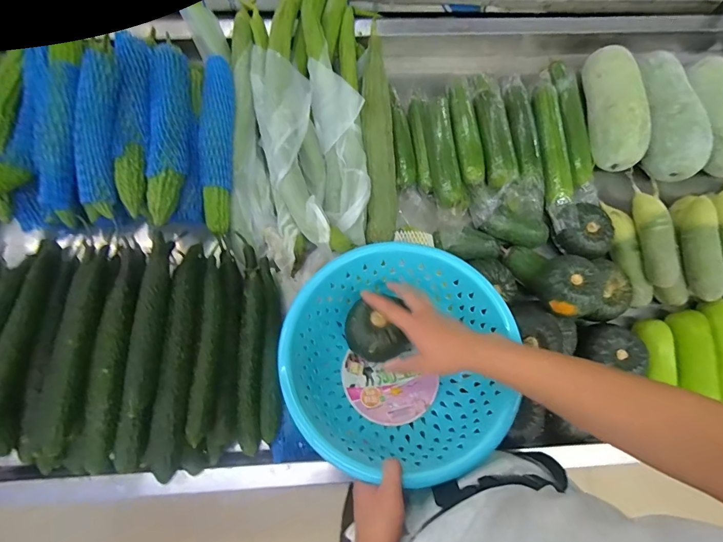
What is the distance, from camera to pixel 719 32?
2.737 ft

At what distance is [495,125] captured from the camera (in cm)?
70.1

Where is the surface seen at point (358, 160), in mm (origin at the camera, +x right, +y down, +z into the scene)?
(-6, -203, 697)

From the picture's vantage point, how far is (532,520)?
1.095 feet

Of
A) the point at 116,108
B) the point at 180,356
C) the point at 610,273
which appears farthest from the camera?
the point at 610,273

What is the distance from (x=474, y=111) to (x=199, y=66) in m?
0.528

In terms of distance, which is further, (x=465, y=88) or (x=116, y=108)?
(x=465, y=88)

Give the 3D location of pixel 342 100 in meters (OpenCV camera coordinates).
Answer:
(-0.035, -0.316, 0.705)

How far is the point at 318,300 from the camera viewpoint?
571 mm

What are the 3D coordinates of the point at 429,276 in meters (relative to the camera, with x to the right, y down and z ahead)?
(0.106, 0.008, 0.595)

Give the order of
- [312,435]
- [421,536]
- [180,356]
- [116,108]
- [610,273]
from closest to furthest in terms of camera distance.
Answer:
1. [421,536]
2. [312,435]
3. [180,356]
4. [116,108]
5. [610,273]

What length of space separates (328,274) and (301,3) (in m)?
0.510

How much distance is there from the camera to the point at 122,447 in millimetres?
534

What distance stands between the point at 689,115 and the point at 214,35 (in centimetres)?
89.9

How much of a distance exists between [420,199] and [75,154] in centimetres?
59.8

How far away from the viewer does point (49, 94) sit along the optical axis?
60.2cm

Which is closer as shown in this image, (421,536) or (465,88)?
(421,536)

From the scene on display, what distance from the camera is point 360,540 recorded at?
40.5cm

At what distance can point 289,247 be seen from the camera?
0.665m

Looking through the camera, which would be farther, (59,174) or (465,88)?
(465,88)

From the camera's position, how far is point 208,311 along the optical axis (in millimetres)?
590

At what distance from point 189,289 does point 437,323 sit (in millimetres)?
380

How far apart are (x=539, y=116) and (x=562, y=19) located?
273 mm
